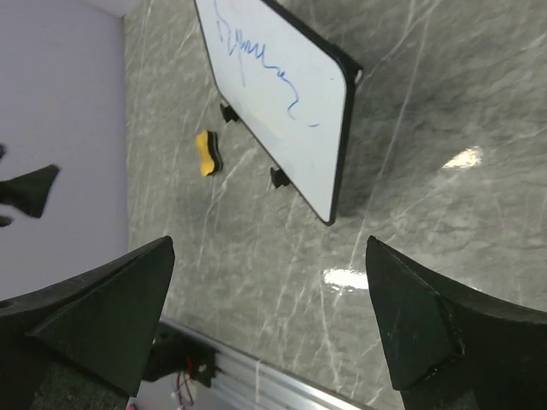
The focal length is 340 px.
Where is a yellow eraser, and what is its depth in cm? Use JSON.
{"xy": [208, 140], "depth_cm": 54.7}
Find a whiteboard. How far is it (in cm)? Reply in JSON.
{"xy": [289, 90], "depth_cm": 29.6}
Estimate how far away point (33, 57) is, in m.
0.72
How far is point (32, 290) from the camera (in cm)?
70.7
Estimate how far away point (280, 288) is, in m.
0.46
